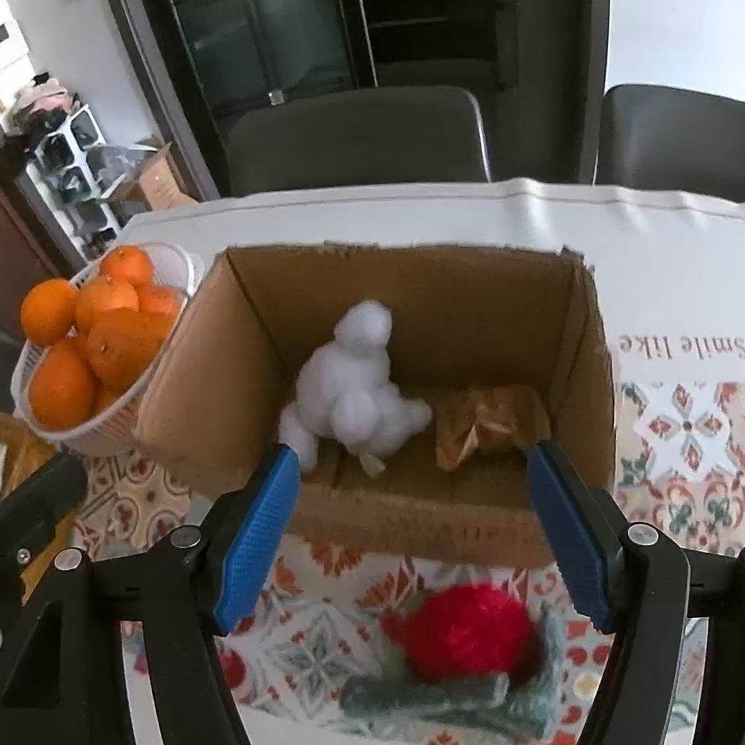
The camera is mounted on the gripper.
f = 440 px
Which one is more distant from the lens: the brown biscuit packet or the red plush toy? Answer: The brown biscuit packet
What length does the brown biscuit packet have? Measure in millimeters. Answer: Around 84 millimetres
